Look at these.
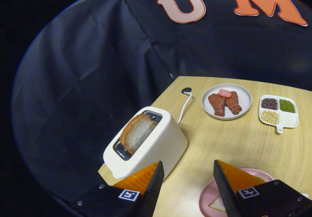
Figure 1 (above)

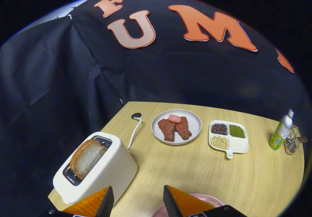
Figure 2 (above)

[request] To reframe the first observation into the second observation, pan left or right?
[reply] Right.
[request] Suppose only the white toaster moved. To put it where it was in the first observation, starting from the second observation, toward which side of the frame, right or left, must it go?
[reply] Right.
